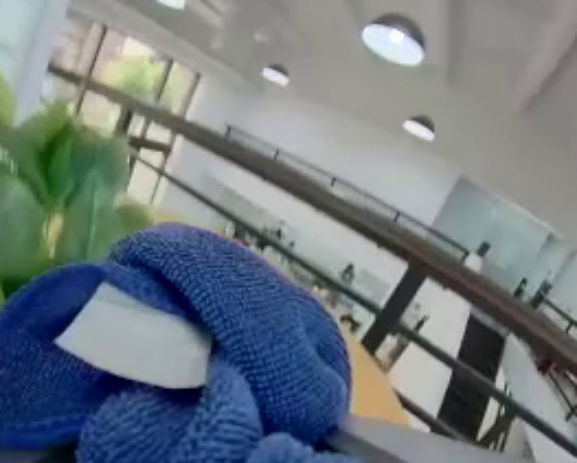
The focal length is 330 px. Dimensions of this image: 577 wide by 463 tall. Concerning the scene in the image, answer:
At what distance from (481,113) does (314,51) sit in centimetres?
330.8

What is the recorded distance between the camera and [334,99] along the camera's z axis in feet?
21.194

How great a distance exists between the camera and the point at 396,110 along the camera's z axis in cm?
611.1

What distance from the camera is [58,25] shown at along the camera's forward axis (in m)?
1.389

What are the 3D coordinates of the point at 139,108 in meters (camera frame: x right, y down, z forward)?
(-0.634, -0.545, 1.302)

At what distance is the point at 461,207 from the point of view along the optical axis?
245.82 inches

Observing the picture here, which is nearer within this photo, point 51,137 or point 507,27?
point 51,137

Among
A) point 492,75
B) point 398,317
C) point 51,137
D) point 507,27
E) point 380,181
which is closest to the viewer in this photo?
point 51,137

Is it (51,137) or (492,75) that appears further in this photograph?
(492,75)

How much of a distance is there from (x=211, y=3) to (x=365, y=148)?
388.2 centimetres

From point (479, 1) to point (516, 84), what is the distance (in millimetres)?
1942

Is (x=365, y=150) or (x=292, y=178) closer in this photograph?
(x=292, y=178)

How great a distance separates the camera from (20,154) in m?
0.181

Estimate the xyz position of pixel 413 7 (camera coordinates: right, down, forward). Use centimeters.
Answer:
(181.8, -306.0, 410.4)

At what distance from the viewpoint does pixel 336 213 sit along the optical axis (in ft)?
3.178

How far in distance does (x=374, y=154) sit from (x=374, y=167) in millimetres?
256

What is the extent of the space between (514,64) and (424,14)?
150.8 cm

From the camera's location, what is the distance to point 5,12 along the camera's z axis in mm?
1351

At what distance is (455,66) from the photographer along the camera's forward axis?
5.197 meters

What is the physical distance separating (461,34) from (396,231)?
487.4cm

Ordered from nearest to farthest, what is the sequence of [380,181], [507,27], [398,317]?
[398,317] < [507,27] < [380,181]

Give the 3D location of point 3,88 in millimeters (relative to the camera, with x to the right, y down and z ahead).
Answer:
(-210, -112, 184)

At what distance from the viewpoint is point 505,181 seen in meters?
5.672
